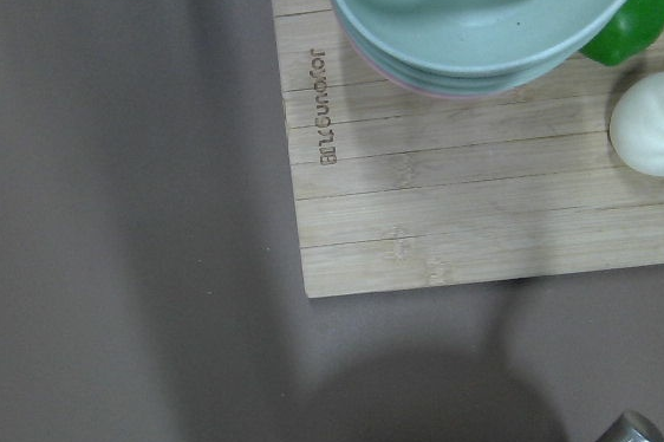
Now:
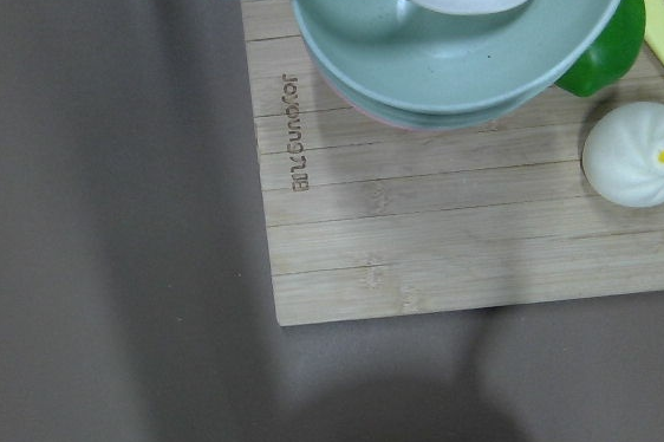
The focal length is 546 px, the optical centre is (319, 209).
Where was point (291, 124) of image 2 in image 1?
[319, 98]
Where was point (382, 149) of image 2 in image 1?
[409, 122]
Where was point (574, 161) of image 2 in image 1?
[601, 132]
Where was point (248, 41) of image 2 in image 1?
[277, 17]
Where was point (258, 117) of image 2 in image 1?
[286, 92]
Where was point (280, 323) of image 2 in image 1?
[308, 295]
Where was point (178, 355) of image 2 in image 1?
[209, 327]
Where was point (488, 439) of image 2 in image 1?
[514, 410]
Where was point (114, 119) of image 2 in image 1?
[144, 97]
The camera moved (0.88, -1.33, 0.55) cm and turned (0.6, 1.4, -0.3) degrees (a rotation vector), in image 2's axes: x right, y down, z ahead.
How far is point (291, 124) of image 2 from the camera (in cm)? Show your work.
Match in image 1: (319, 98)
Lens distortion: small
With the camera's turn undone = (319, 98) rotated by (-0.6, -1.4, 0.3) degrees = (306, 104)
Parallax in y = 104 - 124 = -20 px
Pixels from centre = 104 - 209 = -105 px
Depth = (focal length * move down - pixels from centre * move ahead) / parallax = (546 * (-1.33) - (-105) * 0.55) / (-20) = (-726.18 - (-57.75)) / (-20) = -668.43 / (-20) = 33.4 cm
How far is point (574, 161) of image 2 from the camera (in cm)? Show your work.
Match in image 1: (601, 132)
Lens distortion: small
With the camera's turn undone = (601, 132) rotated by (-0.6, -1.4, 0.3) degrees = (584, 140)
Parallax in y = 140 - 161 = -21 px
Pixels from centre = 140 - 209 = -69 px
Depth = (focal length * move down - pixels from centre * move ahead) / parallax = (546 * (-1.33) - (-69) * 0.55) / (-21) = (-726.18 - (-37.95)) / (-21) = -688.23 / (-21) = 32.8 cm
